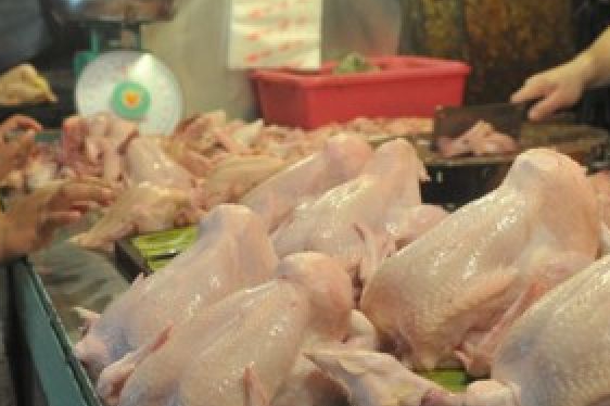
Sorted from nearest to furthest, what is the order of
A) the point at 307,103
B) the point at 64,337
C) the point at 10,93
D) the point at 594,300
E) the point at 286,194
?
the point at 594,300
the point at 64,337
the point at 286,194
the point at 307,103
the point at 10,93

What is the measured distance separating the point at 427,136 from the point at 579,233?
1778 mm

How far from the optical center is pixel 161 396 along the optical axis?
1518 mm

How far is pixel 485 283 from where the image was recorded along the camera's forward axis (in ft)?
5.37

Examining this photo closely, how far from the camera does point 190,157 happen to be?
3.56 metres

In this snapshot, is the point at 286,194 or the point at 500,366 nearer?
the point at 500,366

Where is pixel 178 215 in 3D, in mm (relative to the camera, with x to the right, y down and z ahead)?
(-384, 36, 2907)

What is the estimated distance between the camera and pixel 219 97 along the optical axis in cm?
480

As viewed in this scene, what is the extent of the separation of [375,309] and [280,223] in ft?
2.50

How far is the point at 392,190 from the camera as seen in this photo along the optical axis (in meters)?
2.26

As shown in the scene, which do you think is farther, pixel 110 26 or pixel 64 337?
pixel 110 26

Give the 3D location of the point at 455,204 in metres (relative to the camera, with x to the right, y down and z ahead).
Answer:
(0.48, 0.00, 3.02)

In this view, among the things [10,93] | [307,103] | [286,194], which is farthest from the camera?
[10,93]

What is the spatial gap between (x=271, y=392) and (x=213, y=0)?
351 cm

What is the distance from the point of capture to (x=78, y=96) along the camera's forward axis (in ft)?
14.3

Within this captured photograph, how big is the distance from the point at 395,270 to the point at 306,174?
0.85 meters

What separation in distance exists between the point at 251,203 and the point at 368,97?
1853mm

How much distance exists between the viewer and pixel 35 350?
2.52m

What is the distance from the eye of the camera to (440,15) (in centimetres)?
480

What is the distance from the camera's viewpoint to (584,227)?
1.80m

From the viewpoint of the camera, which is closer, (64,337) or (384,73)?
(64,337)

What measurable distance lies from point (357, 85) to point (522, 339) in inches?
113

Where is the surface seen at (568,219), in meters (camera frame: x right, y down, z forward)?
(0.49, 0.03, 1.78)
